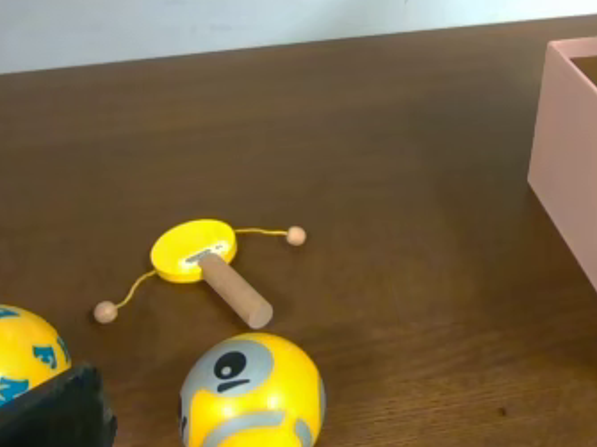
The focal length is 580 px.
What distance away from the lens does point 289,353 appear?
9.33 inches

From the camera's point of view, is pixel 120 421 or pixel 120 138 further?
pixel 120 138

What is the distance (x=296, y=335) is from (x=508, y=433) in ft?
0.380

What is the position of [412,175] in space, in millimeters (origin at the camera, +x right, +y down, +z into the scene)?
(81, -34, 404)

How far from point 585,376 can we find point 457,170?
179mm

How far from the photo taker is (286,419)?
8.77 inches

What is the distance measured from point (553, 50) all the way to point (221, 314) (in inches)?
9.43

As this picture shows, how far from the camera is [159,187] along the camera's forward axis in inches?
16.86

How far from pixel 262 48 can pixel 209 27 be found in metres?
0.056

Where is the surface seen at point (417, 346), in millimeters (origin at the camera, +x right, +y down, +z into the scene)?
(61, 62, 293)

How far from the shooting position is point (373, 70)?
1.761 ft

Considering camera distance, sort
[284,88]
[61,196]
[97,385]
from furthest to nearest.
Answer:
[284,88] > [61,196] > [97,385]

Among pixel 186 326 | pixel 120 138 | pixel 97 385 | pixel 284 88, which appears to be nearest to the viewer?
pixel 97 385

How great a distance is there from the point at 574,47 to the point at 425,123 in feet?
0.513

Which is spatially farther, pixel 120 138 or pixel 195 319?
pixel 120 138

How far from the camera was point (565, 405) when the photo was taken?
0.838ft

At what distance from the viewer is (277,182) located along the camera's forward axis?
415mm

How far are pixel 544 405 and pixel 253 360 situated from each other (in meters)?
0.136

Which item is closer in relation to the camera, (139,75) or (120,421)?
(120,421)

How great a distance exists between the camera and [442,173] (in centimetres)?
40.1

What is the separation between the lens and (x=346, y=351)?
0.974 ft

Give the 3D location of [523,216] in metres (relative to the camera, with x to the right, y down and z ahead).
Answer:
(0.144, -0.004, 0.356)

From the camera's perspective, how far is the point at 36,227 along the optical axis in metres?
0.411
